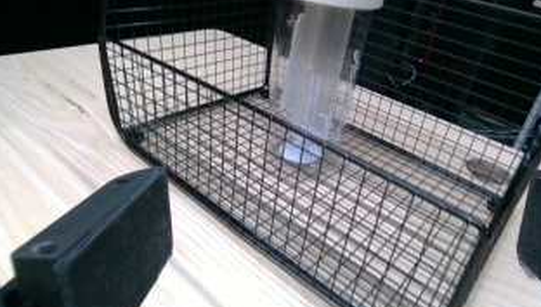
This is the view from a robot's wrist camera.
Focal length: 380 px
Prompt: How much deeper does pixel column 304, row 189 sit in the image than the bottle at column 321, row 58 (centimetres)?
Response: about 5.1 centimetres

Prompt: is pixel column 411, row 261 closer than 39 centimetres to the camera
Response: yes

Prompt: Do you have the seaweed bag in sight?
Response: no

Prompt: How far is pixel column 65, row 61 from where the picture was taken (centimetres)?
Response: about 52.4 centimetres

